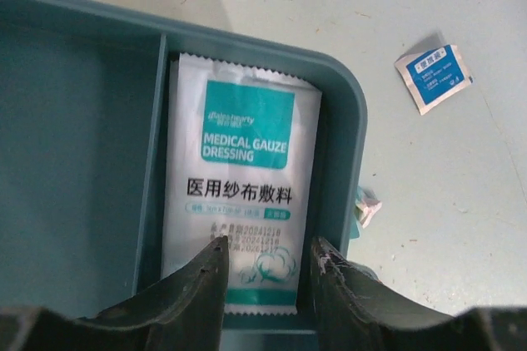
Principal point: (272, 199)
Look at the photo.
Assuming camera axes x right, y down, z forward, what's the position vector of the blue packet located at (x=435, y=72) with respect to the gripper fingertips, in inches? (5.1, -4.7, 5.2)
I need the 3D location of the white pouch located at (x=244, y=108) in the camera's coordinate frame (x right, y down, z forward). What is it in inches? (-0.4, -1.4, 5.6)
